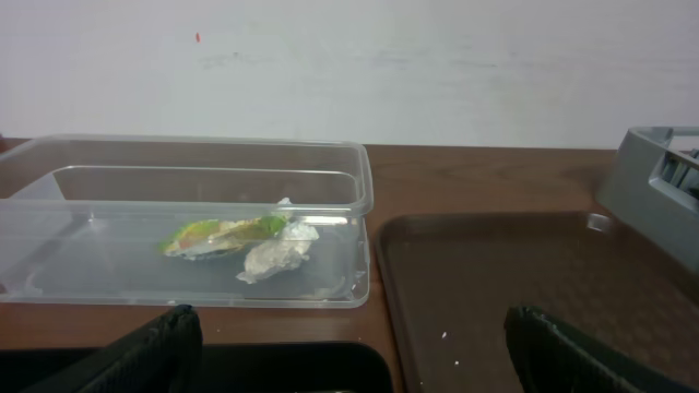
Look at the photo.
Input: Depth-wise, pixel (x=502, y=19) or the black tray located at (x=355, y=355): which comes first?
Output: The black tray located at (x=355, y=355)
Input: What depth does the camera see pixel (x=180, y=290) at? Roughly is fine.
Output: 30 cm
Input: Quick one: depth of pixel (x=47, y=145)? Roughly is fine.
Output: 34 cm
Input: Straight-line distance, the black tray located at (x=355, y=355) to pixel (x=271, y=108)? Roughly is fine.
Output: 45 cm
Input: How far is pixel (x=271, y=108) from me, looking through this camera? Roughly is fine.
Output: 58 cm
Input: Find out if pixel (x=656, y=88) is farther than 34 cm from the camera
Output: Yes
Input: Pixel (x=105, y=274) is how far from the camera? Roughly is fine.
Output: 29 cm
